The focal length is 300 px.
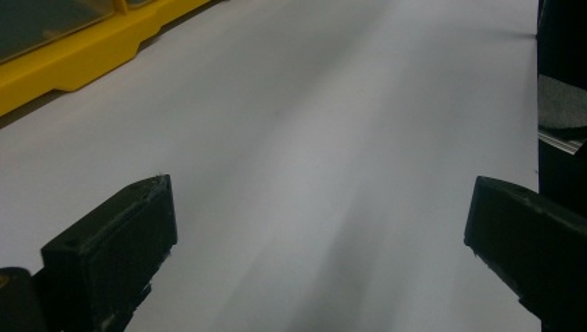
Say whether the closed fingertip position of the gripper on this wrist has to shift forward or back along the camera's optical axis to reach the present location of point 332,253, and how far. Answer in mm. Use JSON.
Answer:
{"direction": "forward", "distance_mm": 38}

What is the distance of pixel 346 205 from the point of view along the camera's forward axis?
0.556 feet

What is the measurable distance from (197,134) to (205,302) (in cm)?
9.8

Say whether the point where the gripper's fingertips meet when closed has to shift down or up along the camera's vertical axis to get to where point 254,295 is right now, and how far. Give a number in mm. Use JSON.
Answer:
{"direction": "down", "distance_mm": 51}

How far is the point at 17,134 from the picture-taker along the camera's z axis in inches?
6.62

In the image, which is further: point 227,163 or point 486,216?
point 227,163

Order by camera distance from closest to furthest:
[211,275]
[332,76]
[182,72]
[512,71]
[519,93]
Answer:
[211,275] < [182,72] < [332,76] < [519,93] < [512,71]

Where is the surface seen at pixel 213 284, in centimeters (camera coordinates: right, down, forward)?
(-3.6, 5.4, 13.6)

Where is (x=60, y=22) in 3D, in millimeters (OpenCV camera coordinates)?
(-141, -86, 179)

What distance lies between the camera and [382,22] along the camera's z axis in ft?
0.988

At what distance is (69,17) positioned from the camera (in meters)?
0.183

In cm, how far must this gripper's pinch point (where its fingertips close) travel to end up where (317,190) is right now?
6.0

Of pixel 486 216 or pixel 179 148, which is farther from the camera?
pixel 179 148

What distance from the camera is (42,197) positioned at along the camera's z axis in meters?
0.149

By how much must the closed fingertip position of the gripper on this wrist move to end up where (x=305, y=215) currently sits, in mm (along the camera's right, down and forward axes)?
(-3, 19, 49)

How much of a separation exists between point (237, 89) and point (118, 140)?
0.276 ft

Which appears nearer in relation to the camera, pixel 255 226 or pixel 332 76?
pixel 255 226

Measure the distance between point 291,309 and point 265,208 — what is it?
5.2 centimetres

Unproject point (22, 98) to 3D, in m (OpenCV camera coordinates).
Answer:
(-0.151, -0.038, 0.166)

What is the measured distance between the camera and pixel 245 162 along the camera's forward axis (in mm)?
178

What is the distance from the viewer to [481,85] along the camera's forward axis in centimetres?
25.8

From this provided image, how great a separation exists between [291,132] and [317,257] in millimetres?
84

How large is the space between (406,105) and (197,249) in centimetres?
17.9

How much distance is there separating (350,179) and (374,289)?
0.209 ft

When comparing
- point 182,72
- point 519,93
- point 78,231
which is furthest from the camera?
point 519,93

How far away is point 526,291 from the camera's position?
0.206 ft

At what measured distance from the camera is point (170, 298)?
0.130 meters
